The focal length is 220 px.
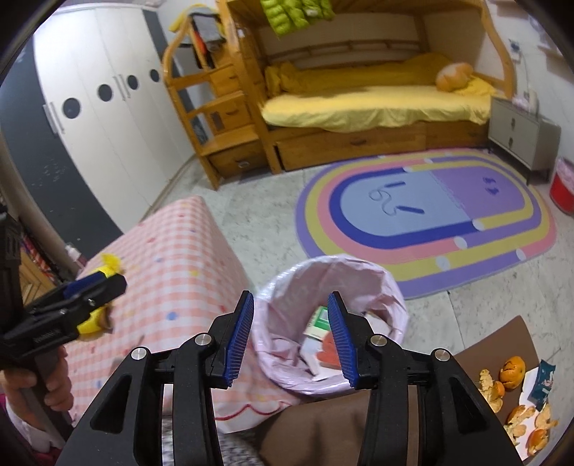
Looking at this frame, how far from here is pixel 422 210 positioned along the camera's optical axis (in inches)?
32.15

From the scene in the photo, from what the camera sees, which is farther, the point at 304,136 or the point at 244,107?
the point at 244,107

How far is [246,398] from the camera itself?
0.695 feet

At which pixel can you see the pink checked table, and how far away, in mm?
[172, 258], 342 mm

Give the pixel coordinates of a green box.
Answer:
[319,319]

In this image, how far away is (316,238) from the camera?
875mm

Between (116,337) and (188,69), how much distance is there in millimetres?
2893

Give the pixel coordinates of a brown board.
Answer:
(502,344)

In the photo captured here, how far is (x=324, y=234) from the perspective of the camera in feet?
2.88

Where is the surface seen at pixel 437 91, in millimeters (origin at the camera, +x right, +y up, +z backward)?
(1162, 1198, -1129)

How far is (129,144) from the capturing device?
1.27 m

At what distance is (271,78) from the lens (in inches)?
59.01

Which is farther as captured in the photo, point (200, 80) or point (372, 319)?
point (200, 80)

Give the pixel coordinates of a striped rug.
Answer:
(423, 219)

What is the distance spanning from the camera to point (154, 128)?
153.2 cm

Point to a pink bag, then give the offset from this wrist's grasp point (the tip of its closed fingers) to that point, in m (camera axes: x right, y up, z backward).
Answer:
(391, 287), offset (0.176, -0.039, -0.223)

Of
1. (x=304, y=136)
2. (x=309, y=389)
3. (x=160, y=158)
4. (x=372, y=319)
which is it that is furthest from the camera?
(x=160, y=158)

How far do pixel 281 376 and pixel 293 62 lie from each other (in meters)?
2.64

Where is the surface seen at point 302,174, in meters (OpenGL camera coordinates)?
(0.073, 0.413, -1.262)

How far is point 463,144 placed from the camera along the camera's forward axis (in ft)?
3.42

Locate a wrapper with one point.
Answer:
[543, 382]

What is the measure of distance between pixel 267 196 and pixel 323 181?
12.42 inches

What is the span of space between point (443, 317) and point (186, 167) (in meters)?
2.38
